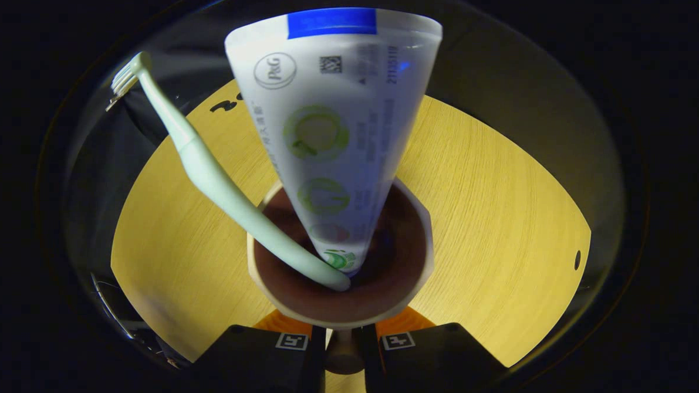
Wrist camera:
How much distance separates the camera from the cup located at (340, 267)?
Looks like 3.9 in.

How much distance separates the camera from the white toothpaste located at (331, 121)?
Looks like 1.6 in.

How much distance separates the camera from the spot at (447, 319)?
Looks like 5.7 in.

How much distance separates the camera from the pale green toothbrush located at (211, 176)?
Looks like 2.2 in.

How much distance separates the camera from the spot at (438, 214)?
Looks like 7.5 in.

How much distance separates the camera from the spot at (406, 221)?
Looks like 3.8 in.

